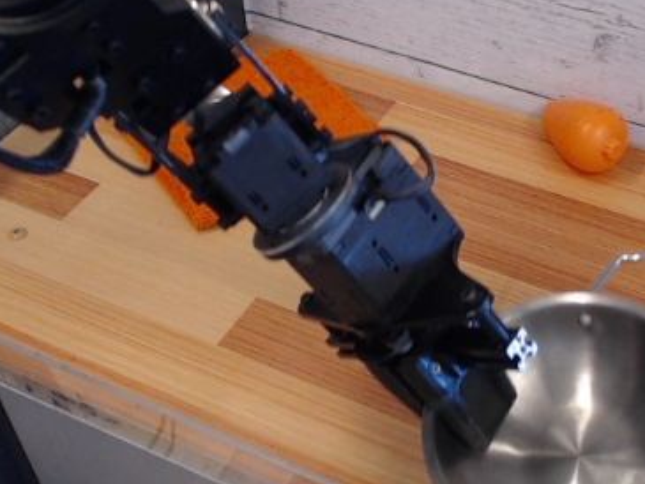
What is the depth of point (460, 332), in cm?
35.2
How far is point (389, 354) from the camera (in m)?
0.374
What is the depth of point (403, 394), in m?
0.379
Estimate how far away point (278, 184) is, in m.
0.327
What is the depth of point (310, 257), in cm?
34.0
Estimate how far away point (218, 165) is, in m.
0.319
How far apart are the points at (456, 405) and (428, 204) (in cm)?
6.8
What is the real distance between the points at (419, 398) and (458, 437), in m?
0.023
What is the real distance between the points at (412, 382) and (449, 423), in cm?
2.3
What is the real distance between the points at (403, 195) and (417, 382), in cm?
7.1
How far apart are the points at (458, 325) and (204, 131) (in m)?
0.104
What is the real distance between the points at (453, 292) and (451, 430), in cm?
7.3
